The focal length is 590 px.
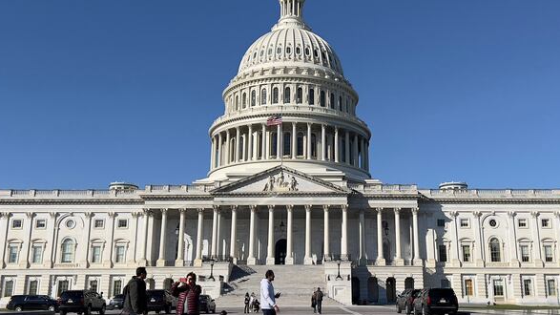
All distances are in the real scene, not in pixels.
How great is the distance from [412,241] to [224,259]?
25361mm

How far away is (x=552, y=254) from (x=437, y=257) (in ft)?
50.6

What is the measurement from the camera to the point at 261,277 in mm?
67739

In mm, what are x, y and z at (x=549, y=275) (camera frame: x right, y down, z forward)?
(35518, 15567, 77717)

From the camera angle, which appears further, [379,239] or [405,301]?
[379,239]

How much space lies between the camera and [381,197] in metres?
78.8

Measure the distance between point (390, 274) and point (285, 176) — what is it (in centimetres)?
1841

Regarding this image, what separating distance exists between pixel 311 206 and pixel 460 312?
4237 cm

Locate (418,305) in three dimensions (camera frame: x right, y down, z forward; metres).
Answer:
(8.71, 9.34, 37.09)

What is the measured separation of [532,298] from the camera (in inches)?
3019

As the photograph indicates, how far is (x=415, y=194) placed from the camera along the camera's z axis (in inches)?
3091

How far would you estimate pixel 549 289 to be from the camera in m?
77.3

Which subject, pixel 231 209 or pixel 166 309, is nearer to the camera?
pixel 166 309

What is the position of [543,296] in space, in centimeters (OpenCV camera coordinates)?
(3437, 1813, 7685)

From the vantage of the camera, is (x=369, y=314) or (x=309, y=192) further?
(x=309, y=192)

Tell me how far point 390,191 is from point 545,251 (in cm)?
2219

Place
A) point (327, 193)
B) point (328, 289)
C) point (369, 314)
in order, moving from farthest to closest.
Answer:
point (327, 193) → point (328, 289) → point (369, 314)

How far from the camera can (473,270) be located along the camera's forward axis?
78.2m

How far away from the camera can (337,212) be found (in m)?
79.2

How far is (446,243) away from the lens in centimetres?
7976

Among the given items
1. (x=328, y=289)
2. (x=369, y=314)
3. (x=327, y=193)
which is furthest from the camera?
(x=327, y=193)

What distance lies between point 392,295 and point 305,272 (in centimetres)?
1505

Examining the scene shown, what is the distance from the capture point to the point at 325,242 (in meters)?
75.4
